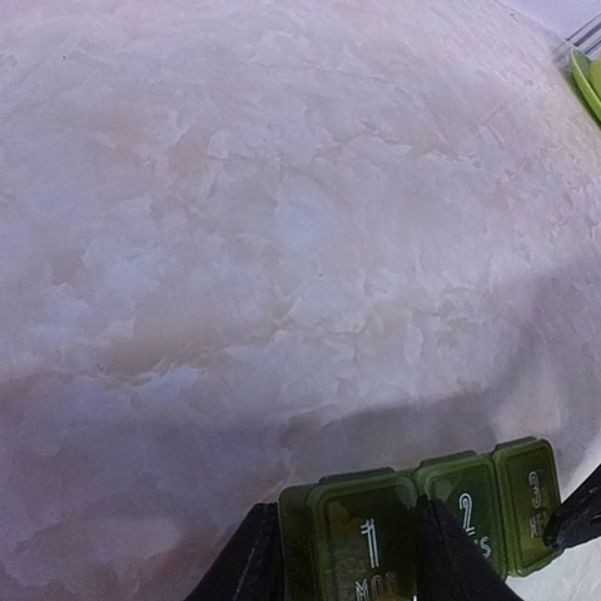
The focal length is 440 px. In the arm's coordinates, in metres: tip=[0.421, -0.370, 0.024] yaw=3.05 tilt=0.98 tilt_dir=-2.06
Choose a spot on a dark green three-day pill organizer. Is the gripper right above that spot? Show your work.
Dark green three-day pill organizer: pixel (349, 535)
Spot straight below the gripper: (347, 520)
Offset right in the image ≈ -0.004 m
Offset up in the image ≈ -0.003 m
Image right, in the arm's axes = (cos(yaw), sin(yaw)) = (cos(3.05), sin(3.05)) = (-0.996, 0.091)
Image up, in the arm's axes = (-sin(yaw), cos(yaw)) = (-0.091, -0.996)
Move = offset right × image right + offset up × image up = -0.004 × (-0.996, 0.091) + (-0.003) × (-0.091, -0.996) = (0.004, 0.003) m
Goal = tip + move = (0.421, -0.370) + (0.004, 0.003) = (0.425, -0.367) m
Distance to move = √(0.004² + 0.003²) = 0.005 m
Lined up (within 0.02 m)? 0.005 < 0.02, so yes
